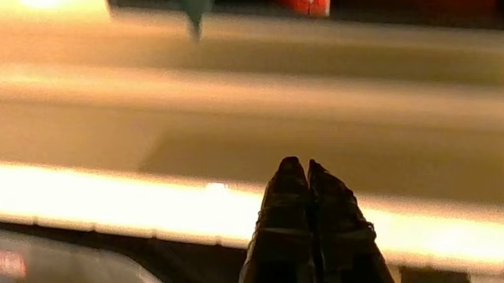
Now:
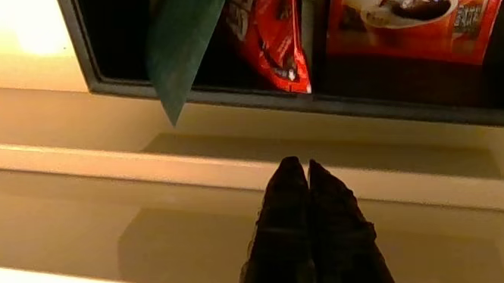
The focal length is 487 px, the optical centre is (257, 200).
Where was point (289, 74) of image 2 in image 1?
out of view
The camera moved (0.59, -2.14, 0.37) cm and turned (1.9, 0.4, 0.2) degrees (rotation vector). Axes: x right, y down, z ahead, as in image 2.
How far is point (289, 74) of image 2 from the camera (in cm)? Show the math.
Same point in image 1: out of view, so can't triangulate
Estimated depth ~ 16.2 cm
